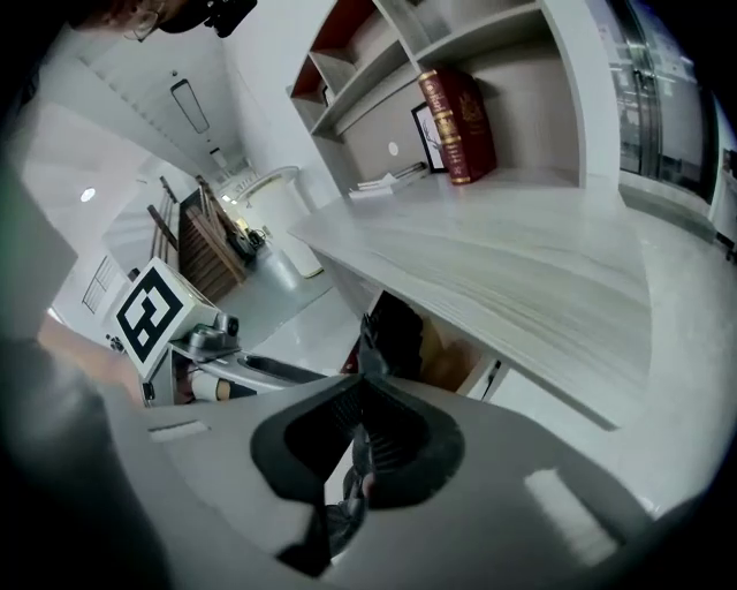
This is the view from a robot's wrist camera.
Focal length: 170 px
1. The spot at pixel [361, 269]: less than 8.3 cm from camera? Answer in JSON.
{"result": false}
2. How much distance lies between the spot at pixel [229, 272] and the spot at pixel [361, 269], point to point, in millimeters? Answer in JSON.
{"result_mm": 3065}
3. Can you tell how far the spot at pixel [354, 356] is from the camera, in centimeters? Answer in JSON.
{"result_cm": 31.3}
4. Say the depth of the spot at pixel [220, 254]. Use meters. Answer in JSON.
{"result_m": 2.032}
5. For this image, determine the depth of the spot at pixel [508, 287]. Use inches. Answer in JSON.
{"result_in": 4.0}
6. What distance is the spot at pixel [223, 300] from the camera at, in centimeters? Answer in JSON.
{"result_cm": 215.1}
